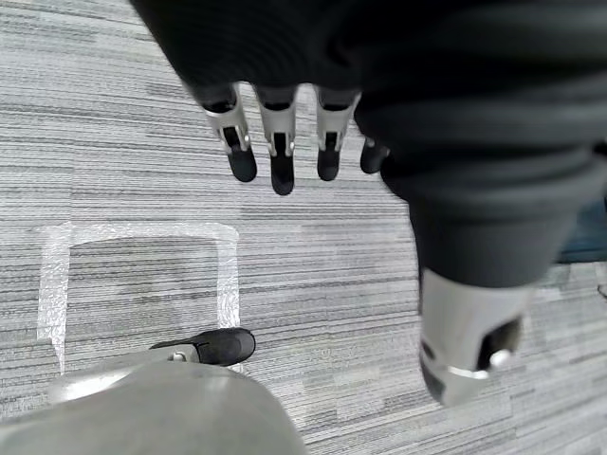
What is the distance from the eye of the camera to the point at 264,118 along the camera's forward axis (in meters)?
0.140

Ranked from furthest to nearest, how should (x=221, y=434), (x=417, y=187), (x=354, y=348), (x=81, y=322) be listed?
(x=354, y=348) > (x=81, y=322) > (x=221, y=434) > (x=417, y=187)

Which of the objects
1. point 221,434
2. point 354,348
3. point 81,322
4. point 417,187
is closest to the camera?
point 417,187

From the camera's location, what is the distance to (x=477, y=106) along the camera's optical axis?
0.155ft

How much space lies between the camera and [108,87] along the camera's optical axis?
1.803ft

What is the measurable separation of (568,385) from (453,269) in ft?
3.732

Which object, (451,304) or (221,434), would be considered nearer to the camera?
(451,304)

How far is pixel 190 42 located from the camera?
65 millimetres

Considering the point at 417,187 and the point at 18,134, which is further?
the point at 18,134

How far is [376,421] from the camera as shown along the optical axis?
610 millimetres

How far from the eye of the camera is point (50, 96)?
51.5cm

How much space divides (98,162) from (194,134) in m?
0.180

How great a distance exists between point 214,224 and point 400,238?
44.1 centimetres

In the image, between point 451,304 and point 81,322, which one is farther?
point 81,322

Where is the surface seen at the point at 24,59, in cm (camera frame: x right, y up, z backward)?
(-52.6, 32.1, -50.8)

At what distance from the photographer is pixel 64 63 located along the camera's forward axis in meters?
0.530

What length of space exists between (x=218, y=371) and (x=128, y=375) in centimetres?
5.1

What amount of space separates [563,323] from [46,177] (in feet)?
4.413

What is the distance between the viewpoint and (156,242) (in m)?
0.533

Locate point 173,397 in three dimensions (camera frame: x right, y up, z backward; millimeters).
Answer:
(-73, -85, -150)

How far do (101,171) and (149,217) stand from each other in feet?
0.386

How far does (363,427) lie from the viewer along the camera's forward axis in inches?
23.62

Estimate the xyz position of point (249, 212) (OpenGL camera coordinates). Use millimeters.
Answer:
(-132, 48, -598)
